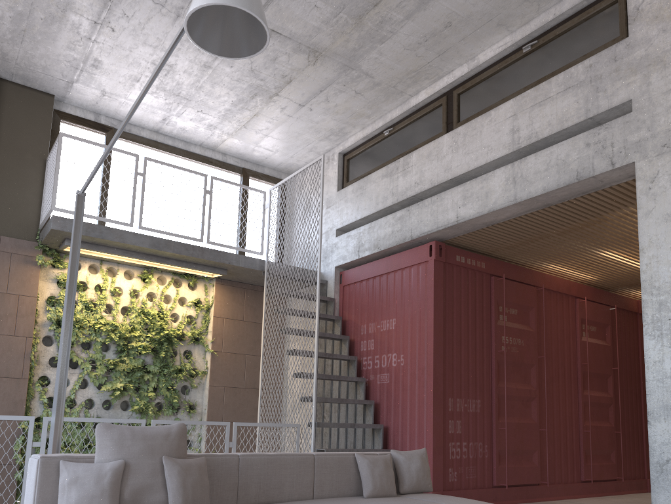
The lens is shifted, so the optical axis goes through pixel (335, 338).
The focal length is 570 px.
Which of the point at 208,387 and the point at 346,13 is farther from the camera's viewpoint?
the point at 208,387

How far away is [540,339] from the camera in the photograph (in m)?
7.86

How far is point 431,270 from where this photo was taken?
6773 millimetres

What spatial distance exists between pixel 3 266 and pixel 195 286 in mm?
2504

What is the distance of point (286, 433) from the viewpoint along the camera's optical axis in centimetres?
655

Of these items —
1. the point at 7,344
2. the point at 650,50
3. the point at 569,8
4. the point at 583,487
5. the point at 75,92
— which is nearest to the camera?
the point at 650,50

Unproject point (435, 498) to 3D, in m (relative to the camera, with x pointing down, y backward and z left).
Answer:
(1.21, -4.36, -0.76)

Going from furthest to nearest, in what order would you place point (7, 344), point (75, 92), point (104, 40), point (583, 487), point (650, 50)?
point (583, 487) → point (75, 92) → point (7, 344) → point (104, 40) → point (650, 50)

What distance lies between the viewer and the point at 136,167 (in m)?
7.09

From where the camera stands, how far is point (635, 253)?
7263 millimetres

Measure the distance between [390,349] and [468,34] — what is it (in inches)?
142

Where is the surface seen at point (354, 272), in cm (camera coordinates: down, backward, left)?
(-93, -802, -27)

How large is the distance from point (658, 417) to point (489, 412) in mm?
2774

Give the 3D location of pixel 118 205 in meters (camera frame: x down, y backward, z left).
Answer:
(-1.83, -7.94, 2.99)

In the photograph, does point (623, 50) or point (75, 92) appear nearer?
point (623, 50)

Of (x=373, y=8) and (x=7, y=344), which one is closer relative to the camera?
(x=373, y=8)

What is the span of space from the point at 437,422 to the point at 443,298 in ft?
4.74

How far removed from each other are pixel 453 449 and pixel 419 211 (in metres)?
2.84

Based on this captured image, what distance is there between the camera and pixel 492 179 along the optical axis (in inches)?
237

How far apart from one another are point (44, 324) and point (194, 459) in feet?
15.3

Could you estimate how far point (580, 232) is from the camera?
258 inches

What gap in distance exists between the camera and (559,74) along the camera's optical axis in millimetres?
5488

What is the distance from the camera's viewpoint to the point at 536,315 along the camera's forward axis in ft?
25.6
